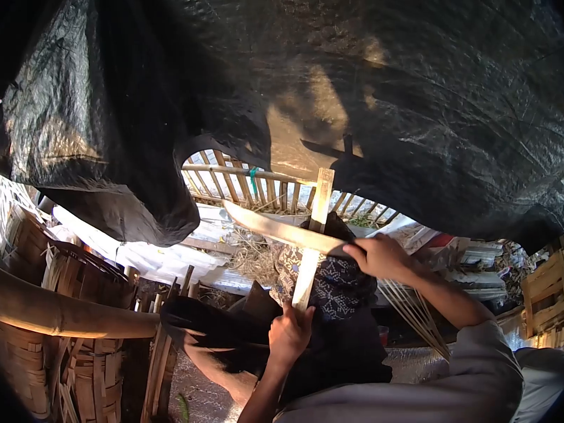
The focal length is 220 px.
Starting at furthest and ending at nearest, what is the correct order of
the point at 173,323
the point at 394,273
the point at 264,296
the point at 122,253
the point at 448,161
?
the point at 122,253, the point at 264,296, the point at 448,161, the point at 173,323, the point at 394,273

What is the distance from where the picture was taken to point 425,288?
0.947ft

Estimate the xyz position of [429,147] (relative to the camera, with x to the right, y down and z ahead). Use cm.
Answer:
(44.7, -19.1, 52.5)

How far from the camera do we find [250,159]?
36.79 inches

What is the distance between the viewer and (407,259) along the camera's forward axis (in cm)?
32.5

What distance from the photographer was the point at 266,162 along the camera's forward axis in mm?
892

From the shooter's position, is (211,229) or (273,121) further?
(211,229)

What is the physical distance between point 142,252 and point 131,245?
0.349 feet

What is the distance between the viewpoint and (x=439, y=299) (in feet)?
0.910

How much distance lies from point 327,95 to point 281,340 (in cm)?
58.7

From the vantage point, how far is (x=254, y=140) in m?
0.782

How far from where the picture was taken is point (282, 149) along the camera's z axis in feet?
2.629

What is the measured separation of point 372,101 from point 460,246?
1.240 meters

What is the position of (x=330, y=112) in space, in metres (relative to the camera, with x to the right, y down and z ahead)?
(0.138, -0.287, 0.568)

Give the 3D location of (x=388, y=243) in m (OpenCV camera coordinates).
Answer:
(0.188, 0.057, 0.347)

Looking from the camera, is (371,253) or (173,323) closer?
(371,253)

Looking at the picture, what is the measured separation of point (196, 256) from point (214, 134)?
0.799m

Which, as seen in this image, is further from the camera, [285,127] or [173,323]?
[285,127]

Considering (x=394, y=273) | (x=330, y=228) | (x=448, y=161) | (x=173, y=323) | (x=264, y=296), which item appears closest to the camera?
(x=394, y=273)

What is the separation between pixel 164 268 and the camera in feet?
3.735

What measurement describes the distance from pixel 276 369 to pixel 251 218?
0.930ft

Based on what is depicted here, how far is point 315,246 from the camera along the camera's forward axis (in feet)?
1.301

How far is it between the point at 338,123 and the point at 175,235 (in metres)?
0.829
